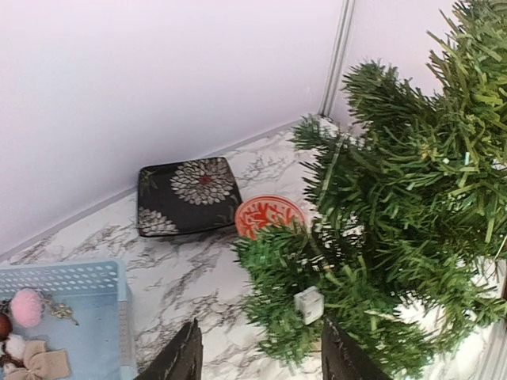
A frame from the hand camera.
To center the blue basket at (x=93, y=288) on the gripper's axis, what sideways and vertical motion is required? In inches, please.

In the gripper frame, pointing the fingers straight at the blue basket at (x=93, y=288) calls for a shift of 9.9 in left and 7.2 in down.

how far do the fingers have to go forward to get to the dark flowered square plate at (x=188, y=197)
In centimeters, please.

About 39.7 cm along the axis.

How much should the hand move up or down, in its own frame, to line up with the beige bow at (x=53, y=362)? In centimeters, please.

The up/down offset of the beige bow at (x=53, y=362) from the tool axis, in the tool frame, is 22.9 cm down.

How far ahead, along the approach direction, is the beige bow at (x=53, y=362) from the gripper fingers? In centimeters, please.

Estimated 6.4 cm.

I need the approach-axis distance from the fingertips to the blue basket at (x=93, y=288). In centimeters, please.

Estimated 18.4 cm.

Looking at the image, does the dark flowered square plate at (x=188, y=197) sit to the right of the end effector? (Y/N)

N

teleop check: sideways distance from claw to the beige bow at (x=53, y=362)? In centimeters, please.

29.0 cm left to line up with the beige bow at (x=53, y=362).

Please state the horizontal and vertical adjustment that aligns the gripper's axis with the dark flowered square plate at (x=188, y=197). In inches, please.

To center the dark flowered square plate at (x=188, y=197) on the tool axis, the gripper moves 5.4 in left and 5.0 in down.

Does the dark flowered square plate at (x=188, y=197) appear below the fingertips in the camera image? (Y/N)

N.

